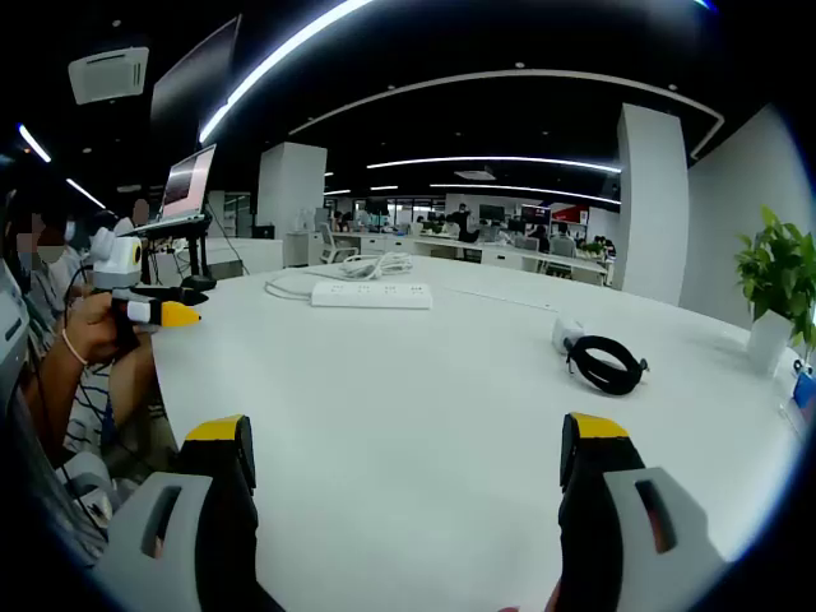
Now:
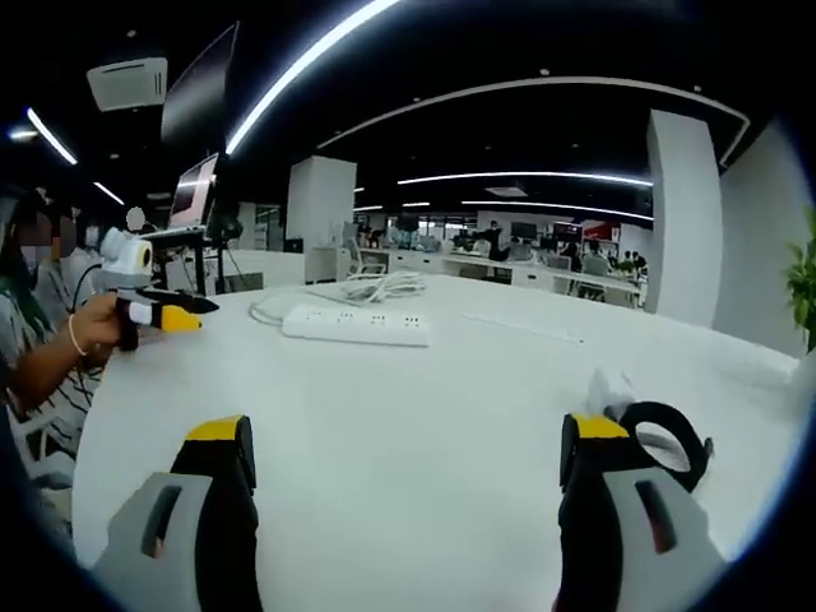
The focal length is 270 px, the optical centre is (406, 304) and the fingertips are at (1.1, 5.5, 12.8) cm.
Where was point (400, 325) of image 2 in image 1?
[408, 294]
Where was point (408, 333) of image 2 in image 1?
[416, 300]
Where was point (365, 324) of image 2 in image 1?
[380, 294]
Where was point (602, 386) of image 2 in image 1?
[560, 327]
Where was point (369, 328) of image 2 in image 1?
[383, 297]
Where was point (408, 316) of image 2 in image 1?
[413, 286]
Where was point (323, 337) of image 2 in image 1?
[348, 305]
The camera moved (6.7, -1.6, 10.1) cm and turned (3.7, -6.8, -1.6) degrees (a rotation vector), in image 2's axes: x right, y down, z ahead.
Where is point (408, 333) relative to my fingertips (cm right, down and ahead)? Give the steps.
Same point in image 1: (416, 300)
Lens distortion: small
With the camera's turn undone = (416, 300) rotated by (-3.7, 6.8, 1.6) degrees = (448, 318)
Disparity in x = 448 - 408 = 40 px
Pixels from centre = 448 - 406 = 42 px
Depth = (focal length * move right - pixels from centre * move ahead) / disparity = (270 * 6.7 - 42 * 10.1) / 40 = (1809 - 424.2) / 40 = 1384.8 / 40 = 34.6 cm
Right of the camera = (x - centre x) * depth / focal length = (408 - 406) * 34.6 / 270 = 0.3 cm
Down from the camera = (y - centre y) * depth / focal length = (333 - 304) * 34.6 / 270 = 3.7 cm
Offset = (right, down, depth) - fingertips = (0.3, 3.7, 34.6) - (1.1, 5.5, 12.8) = (-0.8, -1.8, 21.8) cm
Between the fingers? no
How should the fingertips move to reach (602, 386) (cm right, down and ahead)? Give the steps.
Same point in image 1: (560, 327)
Lens distortion: too large to triangulate
Depth ~ 17.5 cm
Right of the camera ~ 16.5 cm
Down from the camera ~ 6.9 cm
Offset = (right, down, depth) - fingertips = (16.5, 6.9, 17.5) - (1.1, 5.5, 12.8) = (15.4, 1.4, 4.7) cm
Between the fingers? no
